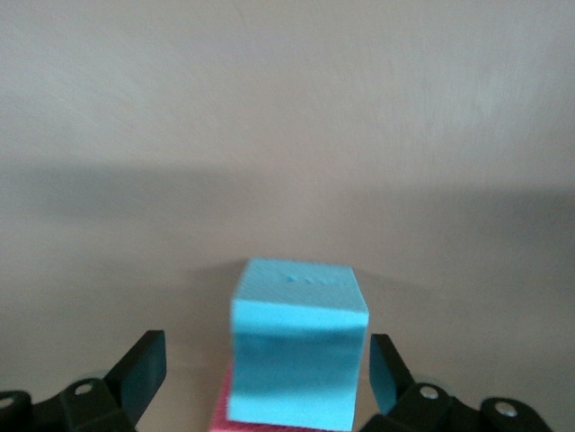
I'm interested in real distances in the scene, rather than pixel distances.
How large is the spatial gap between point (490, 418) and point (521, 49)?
179 millimetres

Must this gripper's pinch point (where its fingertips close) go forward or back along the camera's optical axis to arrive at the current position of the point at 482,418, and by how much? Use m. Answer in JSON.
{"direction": "back", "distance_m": 0.066}

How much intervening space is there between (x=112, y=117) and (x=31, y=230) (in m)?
0.086

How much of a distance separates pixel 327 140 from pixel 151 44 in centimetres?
10.7

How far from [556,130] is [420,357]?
15.1cm

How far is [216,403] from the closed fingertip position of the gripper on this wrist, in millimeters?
94

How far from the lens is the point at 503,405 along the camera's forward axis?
9.6 centimetres

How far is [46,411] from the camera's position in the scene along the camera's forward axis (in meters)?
0.101

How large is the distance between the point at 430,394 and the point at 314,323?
58 millimetres

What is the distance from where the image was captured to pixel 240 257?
0.677ft

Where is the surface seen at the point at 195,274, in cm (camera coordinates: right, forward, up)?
(-5.7, 20.9, -3.2)

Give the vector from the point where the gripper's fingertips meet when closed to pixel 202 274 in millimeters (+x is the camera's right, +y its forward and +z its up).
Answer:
(-42, 45, 29)

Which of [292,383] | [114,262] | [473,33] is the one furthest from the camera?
[114,262]

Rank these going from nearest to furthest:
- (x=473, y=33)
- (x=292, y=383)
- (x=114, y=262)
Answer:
(x=292, y=383), (x=473, y=33), (x=114, y=262)

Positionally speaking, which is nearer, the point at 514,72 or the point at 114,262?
the point at 514,72

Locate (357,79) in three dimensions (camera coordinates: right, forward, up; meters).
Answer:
(0.036, 0.185, 0.074)

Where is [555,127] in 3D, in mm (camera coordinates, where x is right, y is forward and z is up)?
(144, 187, 50)

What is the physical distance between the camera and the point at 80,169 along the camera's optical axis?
0.198 metres

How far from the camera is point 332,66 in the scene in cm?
18.3

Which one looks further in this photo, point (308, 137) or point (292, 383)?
point (308, 137)

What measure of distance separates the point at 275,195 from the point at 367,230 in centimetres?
5.7

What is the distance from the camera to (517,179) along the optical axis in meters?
0.193

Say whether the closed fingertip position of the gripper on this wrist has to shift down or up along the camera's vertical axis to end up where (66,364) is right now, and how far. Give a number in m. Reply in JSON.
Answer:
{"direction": "down", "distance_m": 0.031}

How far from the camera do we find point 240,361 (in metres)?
0.155

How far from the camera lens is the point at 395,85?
18.5 centimetres

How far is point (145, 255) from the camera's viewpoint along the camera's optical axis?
207 millimetres

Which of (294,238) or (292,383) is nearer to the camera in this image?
(292,383)
